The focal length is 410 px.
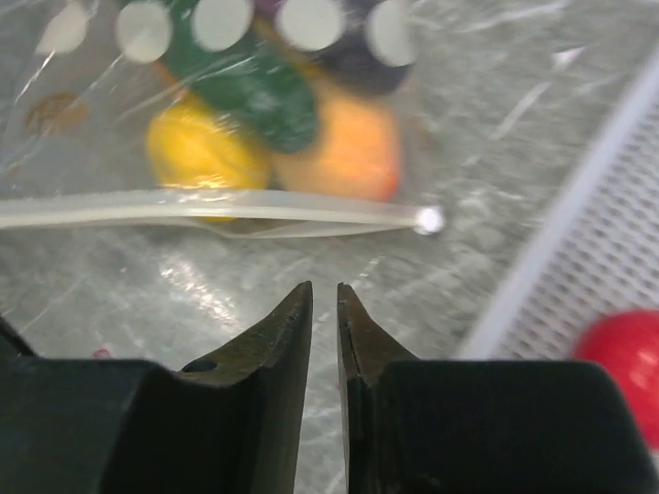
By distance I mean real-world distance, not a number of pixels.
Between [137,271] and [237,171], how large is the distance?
0.126 metres

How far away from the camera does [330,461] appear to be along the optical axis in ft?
0.892

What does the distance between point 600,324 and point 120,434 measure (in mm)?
293

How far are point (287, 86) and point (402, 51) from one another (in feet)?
0.201

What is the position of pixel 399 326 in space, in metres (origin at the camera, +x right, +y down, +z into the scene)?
(0.043, 0.057, 0.280)

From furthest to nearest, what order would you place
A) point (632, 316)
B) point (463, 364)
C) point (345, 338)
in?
point (632, 316) → point (345, 338) → point (463, 364)

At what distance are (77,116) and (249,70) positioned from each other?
173mm

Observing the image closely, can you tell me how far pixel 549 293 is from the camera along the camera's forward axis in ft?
0.917

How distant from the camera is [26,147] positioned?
0.289 meters

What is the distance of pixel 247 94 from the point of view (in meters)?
0.201

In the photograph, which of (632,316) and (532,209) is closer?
(632,316)

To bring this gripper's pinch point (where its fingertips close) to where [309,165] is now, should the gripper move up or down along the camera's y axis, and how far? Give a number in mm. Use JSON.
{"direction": "up", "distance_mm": 61}

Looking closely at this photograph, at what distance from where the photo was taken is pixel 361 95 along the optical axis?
0.695 feet

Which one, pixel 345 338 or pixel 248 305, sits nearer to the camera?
pixel 345 338

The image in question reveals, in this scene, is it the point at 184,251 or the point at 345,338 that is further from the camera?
the point at 184,251

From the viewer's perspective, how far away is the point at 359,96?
21.2 centimetres

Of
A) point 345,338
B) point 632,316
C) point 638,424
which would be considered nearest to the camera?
point 345,338

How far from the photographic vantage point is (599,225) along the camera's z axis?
0.283 meters

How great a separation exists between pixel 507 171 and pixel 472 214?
0.135 ft

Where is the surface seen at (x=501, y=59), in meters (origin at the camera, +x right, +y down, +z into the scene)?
(0.122, -0.138, 0.298)

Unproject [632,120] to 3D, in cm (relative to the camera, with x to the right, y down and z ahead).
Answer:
(21.3, -8.9, 28.9)

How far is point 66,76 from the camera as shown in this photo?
0.294 meters

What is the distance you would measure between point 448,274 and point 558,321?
8.2cm

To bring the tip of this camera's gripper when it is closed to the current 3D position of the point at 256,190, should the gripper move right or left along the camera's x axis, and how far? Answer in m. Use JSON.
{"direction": "left", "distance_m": 0.035}

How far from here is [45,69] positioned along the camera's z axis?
294 millimetres

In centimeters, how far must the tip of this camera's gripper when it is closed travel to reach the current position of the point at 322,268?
13.4

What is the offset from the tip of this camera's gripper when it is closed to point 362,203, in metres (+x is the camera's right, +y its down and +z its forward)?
(0.020, -0.042, 0.081)
